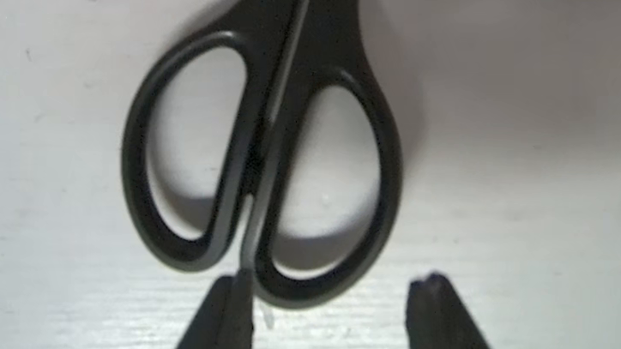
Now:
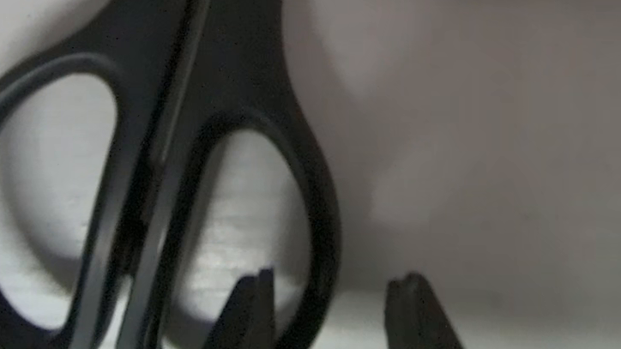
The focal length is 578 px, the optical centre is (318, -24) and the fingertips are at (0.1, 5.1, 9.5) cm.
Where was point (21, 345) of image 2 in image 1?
[174, 247]
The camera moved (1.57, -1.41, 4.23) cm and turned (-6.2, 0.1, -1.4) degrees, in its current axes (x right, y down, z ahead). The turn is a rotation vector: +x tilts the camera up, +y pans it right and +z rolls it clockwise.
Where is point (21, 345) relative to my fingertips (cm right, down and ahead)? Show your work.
In image 1: (174, 247)
Lens distortion: small
Without the rotation = (174, 247) rotated by (6.2, -0.1, 1.4) degrees = (174, 171)
Disparity in y = 171 - 345 = -174 px
Pixels from centre = 171 - (-24) = 195 px
Depth = (focal length * move down - pixels from centre * move ahead) / disparity = (578 * (-1.41) - 195 * 4.23) / (-174) = (-814.98 - 824.85) / (-174) = -1639.83 / (-174) = 9.4 cm
Right of the camera ≈ -4.9 cm
Down from the camera ≈ 5.6 cm
From the fingertips = (right, down, depth) - fingertips = (-4.9, 5.6, 9.4) - (0.1, 5.1, 9.5) = (-5.0, 0.5, -0.1) cm
Between the fingers? maybe
